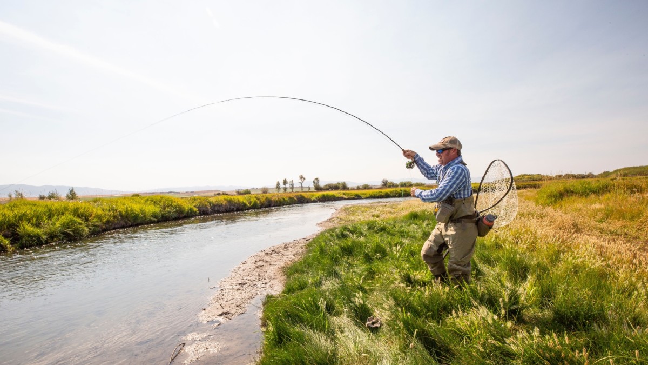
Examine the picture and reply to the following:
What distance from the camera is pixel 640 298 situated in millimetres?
3197

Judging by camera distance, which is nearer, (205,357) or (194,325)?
(205,357)

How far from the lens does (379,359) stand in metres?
2.92

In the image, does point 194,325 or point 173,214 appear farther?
point 173,214

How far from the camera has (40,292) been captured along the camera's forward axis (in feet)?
25.4

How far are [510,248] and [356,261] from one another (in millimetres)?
3499

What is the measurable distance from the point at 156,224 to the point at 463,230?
24.8 m

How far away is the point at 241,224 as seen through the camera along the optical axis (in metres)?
22.4

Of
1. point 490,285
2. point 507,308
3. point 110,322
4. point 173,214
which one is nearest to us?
point 507,308

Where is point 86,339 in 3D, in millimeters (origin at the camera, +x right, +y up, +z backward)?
(-4715, -3115, -5332)

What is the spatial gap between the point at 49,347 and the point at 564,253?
33.2 feet

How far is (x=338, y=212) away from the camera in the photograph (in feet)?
100

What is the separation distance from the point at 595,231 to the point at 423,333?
8.51 metres

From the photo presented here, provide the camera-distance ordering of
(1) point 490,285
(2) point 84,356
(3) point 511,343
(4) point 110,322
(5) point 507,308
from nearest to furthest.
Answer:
(3) point 511,343 < (5) point 507,308 < (1) point 490,285 < (2) point 84,356 < (4) point 110,322

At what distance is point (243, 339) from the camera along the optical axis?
4.98 metres

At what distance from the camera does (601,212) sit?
1087 cm

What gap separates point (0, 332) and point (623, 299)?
10758 mm

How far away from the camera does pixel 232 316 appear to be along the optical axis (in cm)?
608

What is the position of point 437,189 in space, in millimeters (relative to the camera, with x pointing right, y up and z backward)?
(1751, -108, -4145)

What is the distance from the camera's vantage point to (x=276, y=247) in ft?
41.9

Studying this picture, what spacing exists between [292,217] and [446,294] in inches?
967

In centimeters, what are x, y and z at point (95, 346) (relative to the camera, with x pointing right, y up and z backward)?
(-431, -309, -508)

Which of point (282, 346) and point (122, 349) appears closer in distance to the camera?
point (282, 346)
